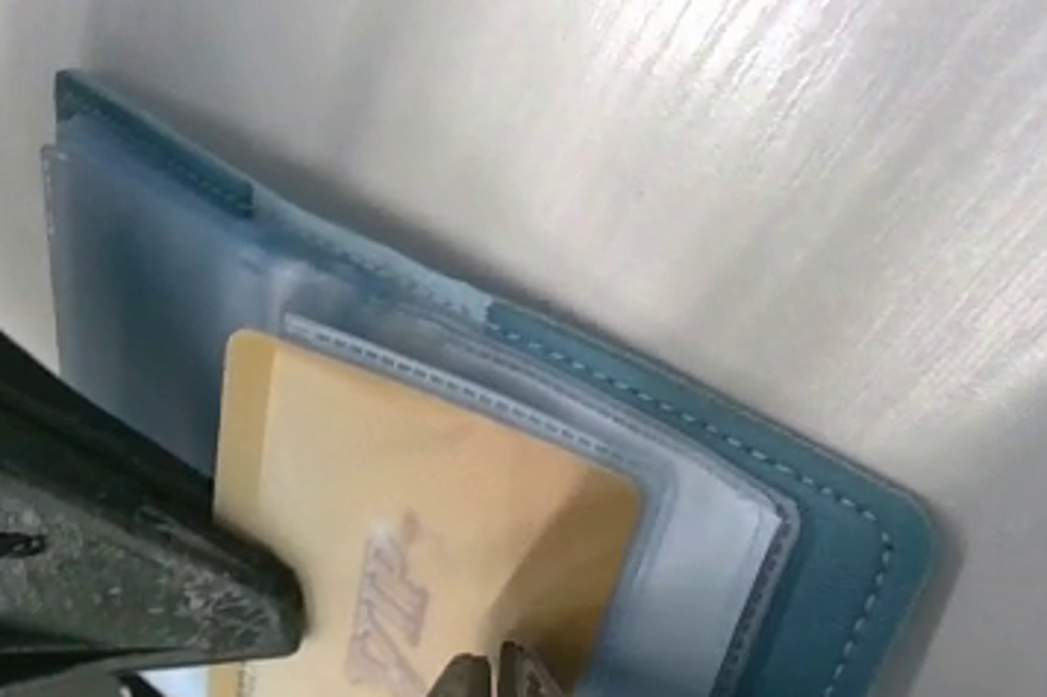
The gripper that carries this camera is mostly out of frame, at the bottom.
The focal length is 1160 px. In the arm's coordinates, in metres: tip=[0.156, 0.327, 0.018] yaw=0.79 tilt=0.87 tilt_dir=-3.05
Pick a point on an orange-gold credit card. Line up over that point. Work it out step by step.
Orange-gold credit card: at (445, 533)
Spot straight below the gripper: (543, 653)
Gap right in the image ≈ -0.006 m
Gap up in the image ≈ 0.019 m
Image right, in the arm's axes = (cos(yaw), sin(yaw)) = (cos(0.79), sin(0.79)) = (0.704, 0.710)
Image up, in the arm's axes = (-sin(yaw), cos(yaw)) = (-0.710, 0.704)
Move = gap right · image right + gap up · image up = -0.006 · (0.704, 0.710) + 0.019 · (-0.710, 0.704) = (-0.018, 0.009) m
Target = tip + move = (0.156, 0.327) + (-0.018, 0.009) = (0.138, 0.336) m
Length of the move = √((-0.018)² + 0.009²) = 0.02012 m
Lined up to begin with (within 0.02 m)? 0.02012 ≥ 0.02, so no
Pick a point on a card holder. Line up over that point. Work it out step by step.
Card holder: at (824, 630)
Spot straight below the gripper: (543, 653)
Gap right in the image ≈ 0.042 m
Gap up in the image ≈ 0.019 m
Image right, in the arm's axes = (cos(yaw), sin(yaw)) = (cos(0.79), sin(0.79)) = (0.704, 0.710)
Image up, in the arm's axes = (-sin(yaw), cos(yaw)) = (-0.710, 0.704)
Move = gap right · image right + gap up · image up = 0.042 · (0.704, 0.710) + 0.019 · (-0.710, 0.704) = (0.016, 0.043) m
Target = tip + move = (0.156, 0.327) + (0.016, 0.043) = (0.172, 0.370) m
Length of the move = √(0.016² + 0.043²) = 0.046 m
Lined up to begin with (within 0.02 m)? 0.046 ≥ 0.02, so no
